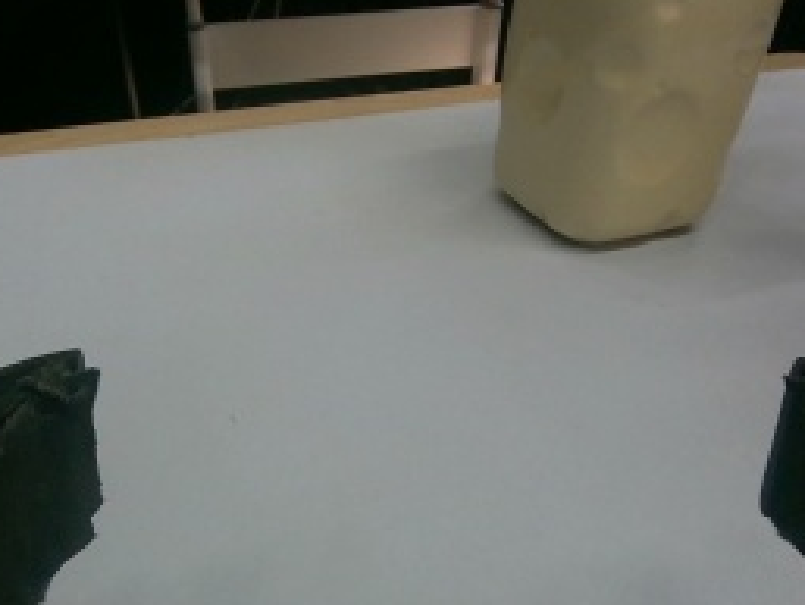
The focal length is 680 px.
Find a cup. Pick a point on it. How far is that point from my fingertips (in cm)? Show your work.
Where the fingertips would meet: at (424, 400), depth: about 11.4 cm
Cup: at (628, 105), depth: about 25.5 cm
Ahead = object depth - fingertip depth = 25.5 - 11.4 = 14.1 cm
Right of the fingertips: about 8.9 cm
Down from the fingertips: about -10.2 cm
Total distance = sqrt(ahead^2 + right^2 + down^2) = sqrt(14.1^2 + 8.9^2 + (-10.2)^2) = 19.5 cm
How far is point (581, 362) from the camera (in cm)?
23.8
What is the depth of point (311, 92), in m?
1.776
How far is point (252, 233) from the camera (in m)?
0.307
